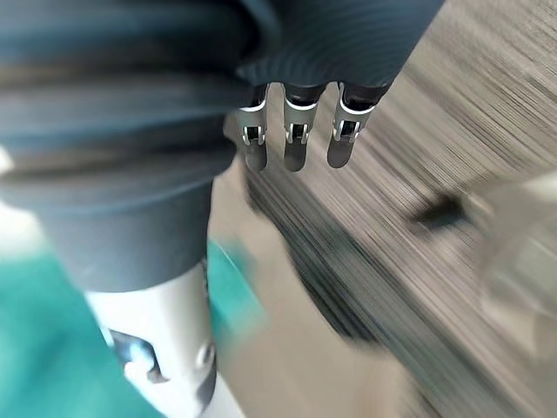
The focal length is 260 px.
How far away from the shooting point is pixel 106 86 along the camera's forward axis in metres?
0.04

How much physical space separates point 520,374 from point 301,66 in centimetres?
37.7

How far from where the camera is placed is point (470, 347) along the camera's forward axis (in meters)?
0.28

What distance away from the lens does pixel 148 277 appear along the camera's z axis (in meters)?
0.07

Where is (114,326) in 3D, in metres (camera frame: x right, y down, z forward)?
(-0.047, 0.032, 0.078)

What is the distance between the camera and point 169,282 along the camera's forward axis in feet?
0.23

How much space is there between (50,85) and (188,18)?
24mm

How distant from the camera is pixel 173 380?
0.09m

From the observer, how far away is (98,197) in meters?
0.05

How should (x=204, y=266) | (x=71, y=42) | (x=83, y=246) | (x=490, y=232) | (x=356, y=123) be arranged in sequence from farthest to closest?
1. (x=490, y=232)
2. (x=356, y=123)
3. (x=204, y=266)
4. (x=83, y=246)
5. (x=71, y=42)

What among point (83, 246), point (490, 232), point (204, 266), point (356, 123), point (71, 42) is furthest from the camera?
point (490, 232)

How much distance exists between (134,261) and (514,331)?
1.214ft

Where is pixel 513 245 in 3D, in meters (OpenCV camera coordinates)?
(0.260, 0.028, 0.280)

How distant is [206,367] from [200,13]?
0.11m

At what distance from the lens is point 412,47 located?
6.6 centimetres

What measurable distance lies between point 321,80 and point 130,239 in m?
0.06

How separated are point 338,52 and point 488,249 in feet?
1.06

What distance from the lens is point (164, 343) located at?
85 millimetres

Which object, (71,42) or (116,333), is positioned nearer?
(71,42)

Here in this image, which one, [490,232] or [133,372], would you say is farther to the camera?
[490,232]

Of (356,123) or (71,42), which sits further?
(356,123)

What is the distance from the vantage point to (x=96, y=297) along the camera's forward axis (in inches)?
2.79

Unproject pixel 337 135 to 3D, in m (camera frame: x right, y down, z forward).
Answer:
(0.037, -0.047, 0.147)
